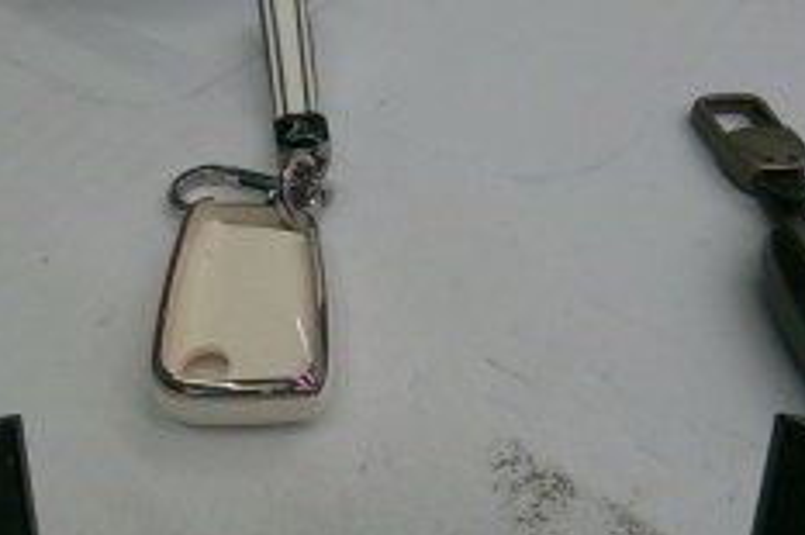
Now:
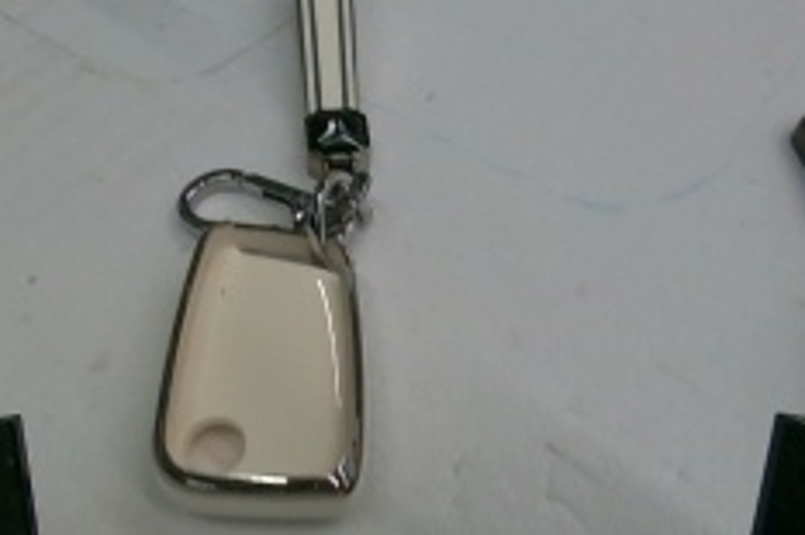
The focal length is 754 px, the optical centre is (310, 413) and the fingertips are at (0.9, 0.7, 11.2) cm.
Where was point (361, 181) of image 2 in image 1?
[320, 163]
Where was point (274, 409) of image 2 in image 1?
[254, 338]
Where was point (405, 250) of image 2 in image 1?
[363, 220]
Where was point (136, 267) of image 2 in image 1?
[132, 245]
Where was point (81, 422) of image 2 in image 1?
[88, 365]
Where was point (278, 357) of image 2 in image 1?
[256, 299]
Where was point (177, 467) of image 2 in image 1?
[175, 380]
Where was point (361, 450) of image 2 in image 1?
[328, 361]
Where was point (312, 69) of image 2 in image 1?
[278, 84]
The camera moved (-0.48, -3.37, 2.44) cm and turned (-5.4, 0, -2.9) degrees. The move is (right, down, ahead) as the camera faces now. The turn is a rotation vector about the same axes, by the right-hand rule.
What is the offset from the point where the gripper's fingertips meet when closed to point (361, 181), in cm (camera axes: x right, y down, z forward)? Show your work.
Match in image 1: (320, 163)
Lens distortion: small
Without the rotation = (320, 163) rotated by (5.4, 0, 2.9) degrees = (335, 82)
Disparity in y = 82 - 181 = -99 px
Pixels from centre = 82 - 413 = -331 px
Depth = (focal length · move down - pixels from centre · move ahead) / disparity = (754 · (-3.37) - (-331) · 2.44) / (-99) = (-2540.98 - (-807.64)) / (-99) = -1733.34 / (-99) = 17.5 cm
Right of the camera = (x - centre x) · depth / focal length = (361 - 310) · 17.5 / 754 = 1.2 cm
Down from the camera = (y - centre y) · depth / focal length = (181 - 413) · 17.5 / 754 = -5.4 cm
From the fingertips = (right, down, depth) - fingertips = (1.2, -5.4, 17.5) - (0.9, 0.7, 11.2) = (0.3, -6.1, 6.3) cm
Between the fingers? no
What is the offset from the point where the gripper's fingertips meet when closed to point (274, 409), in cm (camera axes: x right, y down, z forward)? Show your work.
Match in image 1: (254, 338)
Lens distortion: small
Without the rotation = (254, 338) rotated by (5.4, 0, 2.9) degrees = (259, 263)
Disparity in y = 263 - 409 = -146 px
Pixels from centre = 263 - 413 = -150 px
Depth = (focal length · move down - pixels from centre · move ahead) / disparity = (754 · (-3.37) - (-150) · 2.44) / (-146) = (-2540.98 - (-366)) / (-146) = -2174.98 / (-146) = 14.9 cm
Right of the camera = (x - centre x) · depth / focal length = (274 - 310) · 14.9 / 754 = -0.7 cm
Down from the camera = (y - centre y) · depth / focal length = (409 - 413) · 14.9 / 754 = -0.1 cm
From the fingertips = (right, down, depth) - fingertips = (-0.7, -0.1, 14.9) - (0.9, 0.7, 11.2) = (-1.6, -0.8, 3.7) cm
Between the fingers? no
